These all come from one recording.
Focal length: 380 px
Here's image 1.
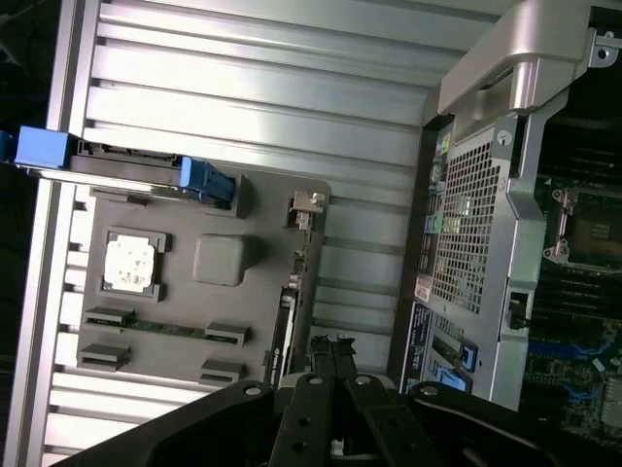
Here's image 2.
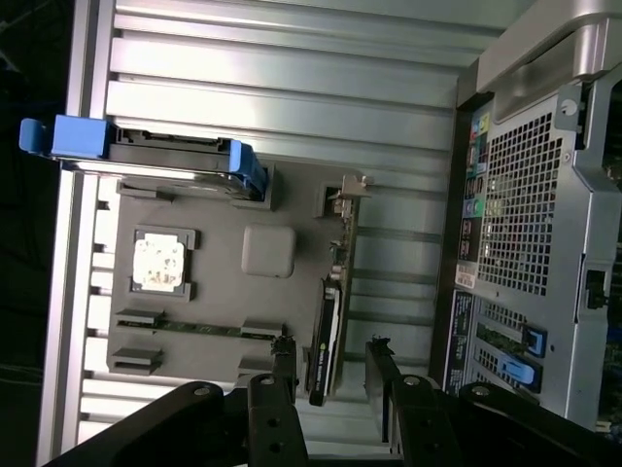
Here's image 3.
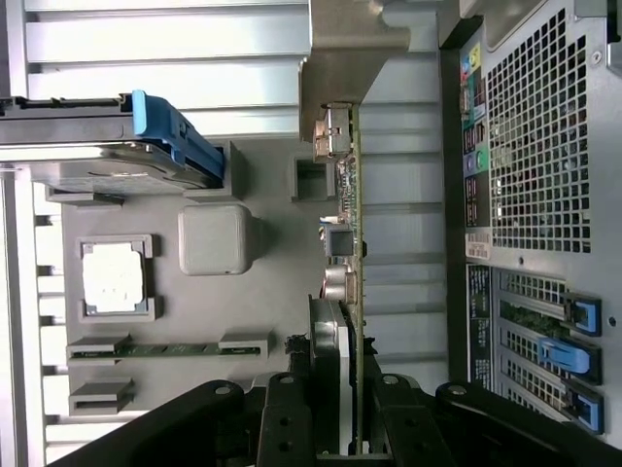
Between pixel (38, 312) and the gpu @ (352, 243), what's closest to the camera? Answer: The gpu @ (352, 243) is the nearer one.
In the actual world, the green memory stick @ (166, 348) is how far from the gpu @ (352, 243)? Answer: The distance is about 21.1 cm.
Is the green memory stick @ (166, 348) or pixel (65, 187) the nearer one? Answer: It's pixel (65, 187).
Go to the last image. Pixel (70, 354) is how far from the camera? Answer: Maybe 27.4 cm.
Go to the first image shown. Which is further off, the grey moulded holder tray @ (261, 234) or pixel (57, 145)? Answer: The grey moulded holder tray @ (261, 234), it's more distant.
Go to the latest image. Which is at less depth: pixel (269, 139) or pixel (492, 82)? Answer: Pixel (492, 82) sits closer.
